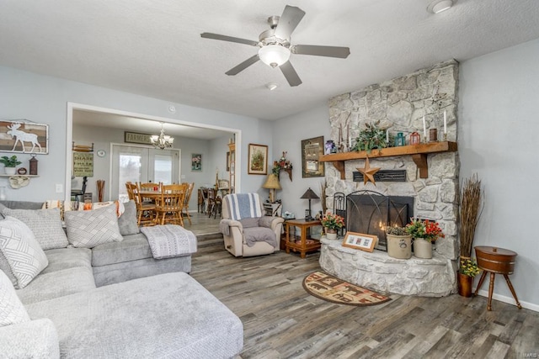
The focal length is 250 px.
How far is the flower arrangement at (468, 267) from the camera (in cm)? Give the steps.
Endpoints: (459, 269), (479, 269)
Real size ~ 21.2 cm
Apparent size = 479 - 459 = 20 px
Distance = focal length * real size / apparent size = 250 * 21.2 / 20 = 265.0 cm
